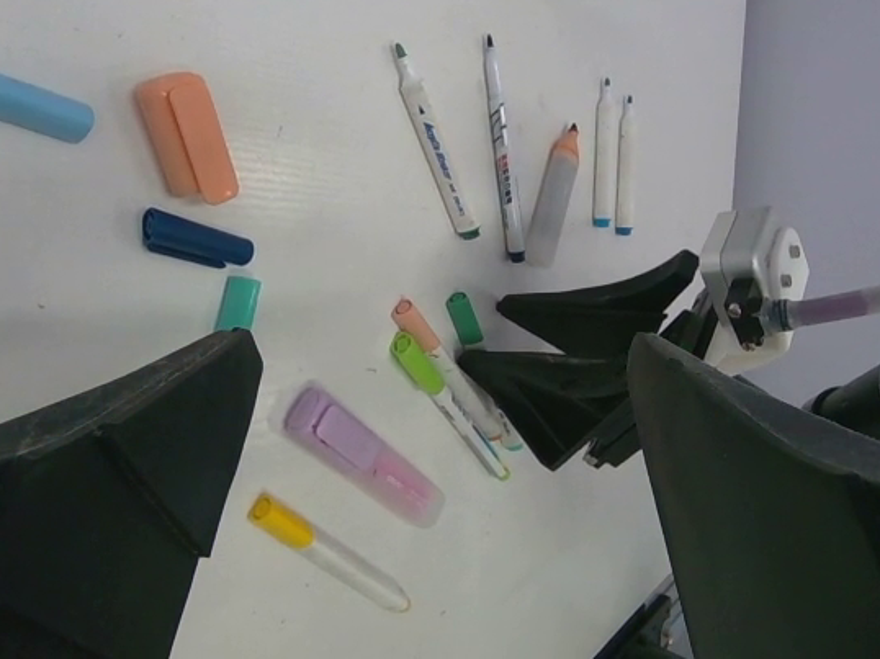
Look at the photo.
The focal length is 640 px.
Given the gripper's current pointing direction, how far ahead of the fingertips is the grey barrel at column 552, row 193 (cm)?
22.3 centimetres

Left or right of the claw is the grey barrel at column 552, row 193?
Right

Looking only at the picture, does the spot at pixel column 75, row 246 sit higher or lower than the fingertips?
Higher

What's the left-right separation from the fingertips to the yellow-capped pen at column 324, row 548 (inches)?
2.3 inches left

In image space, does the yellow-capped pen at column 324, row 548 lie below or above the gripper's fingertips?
Below

